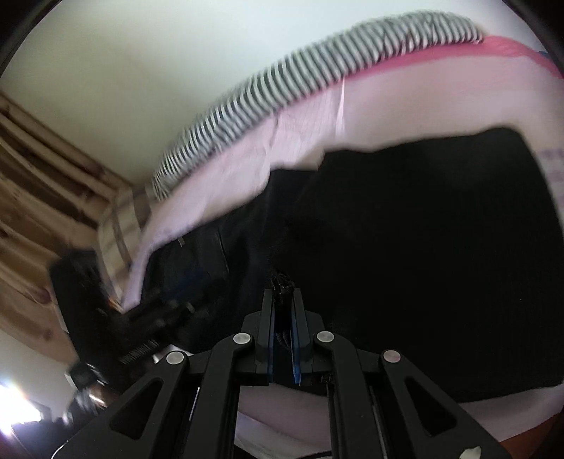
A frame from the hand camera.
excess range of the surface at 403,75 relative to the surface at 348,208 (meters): 0.057
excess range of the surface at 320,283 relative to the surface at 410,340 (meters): 0.058
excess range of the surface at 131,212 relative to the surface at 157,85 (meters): 0.231
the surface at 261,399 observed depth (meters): 0.156
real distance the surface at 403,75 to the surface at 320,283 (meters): 0.344
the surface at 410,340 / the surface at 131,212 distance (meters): 0.933
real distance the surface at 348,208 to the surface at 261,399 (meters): 0.185
